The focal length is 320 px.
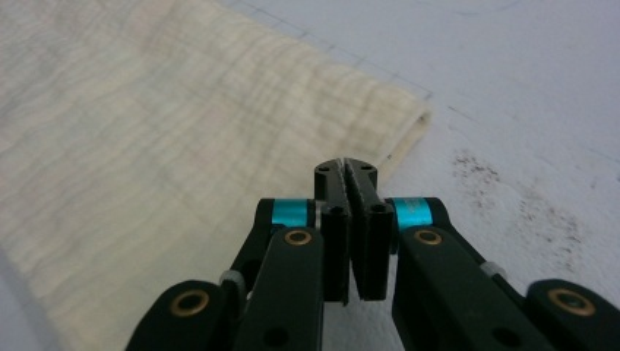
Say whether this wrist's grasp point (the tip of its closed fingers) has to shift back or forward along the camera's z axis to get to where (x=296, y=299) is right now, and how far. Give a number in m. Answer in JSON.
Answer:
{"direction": "back", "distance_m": 0.061}

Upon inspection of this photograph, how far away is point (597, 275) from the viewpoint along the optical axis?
10.1cm

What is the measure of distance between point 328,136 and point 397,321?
0.075 metres

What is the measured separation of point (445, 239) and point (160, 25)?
0.649 ft

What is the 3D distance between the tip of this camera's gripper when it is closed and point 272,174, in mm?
30

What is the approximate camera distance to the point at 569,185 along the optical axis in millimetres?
117

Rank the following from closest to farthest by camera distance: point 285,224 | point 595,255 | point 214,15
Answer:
point 285,224 → point 595,255 → point 214,15

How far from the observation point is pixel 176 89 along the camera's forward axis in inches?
6.40

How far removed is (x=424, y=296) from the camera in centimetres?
5.8

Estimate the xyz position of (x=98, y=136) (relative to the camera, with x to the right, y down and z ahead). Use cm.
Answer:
(-10.1, -1.8, 15.1)

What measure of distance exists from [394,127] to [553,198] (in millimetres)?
63

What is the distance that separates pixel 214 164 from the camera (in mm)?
136

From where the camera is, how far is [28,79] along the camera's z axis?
179mm

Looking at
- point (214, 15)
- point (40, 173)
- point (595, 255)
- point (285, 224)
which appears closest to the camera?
point (285, 224)

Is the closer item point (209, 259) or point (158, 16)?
point (209, 259)

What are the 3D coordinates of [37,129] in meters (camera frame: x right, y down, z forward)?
(-0.136, -0.023, 0.158)

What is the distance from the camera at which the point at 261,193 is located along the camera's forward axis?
4.89 inches

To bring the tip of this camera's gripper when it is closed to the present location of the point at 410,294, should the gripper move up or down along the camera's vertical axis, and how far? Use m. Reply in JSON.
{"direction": "down", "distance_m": 0.018}

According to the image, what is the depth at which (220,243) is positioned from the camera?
118 millimetres

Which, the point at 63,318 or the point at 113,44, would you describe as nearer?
the point at 63,318

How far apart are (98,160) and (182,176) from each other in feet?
0.143

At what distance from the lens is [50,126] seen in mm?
158

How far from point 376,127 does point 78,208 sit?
0.126 metres

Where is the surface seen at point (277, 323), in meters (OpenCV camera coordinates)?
(-0.005, 0.022, 0.046)

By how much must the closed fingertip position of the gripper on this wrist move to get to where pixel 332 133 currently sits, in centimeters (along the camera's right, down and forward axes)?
(0.0, -2.3, 1.5)

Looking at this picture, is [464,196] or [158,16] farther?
[158,16]

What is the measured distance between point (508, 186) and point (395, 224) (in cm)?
6.8
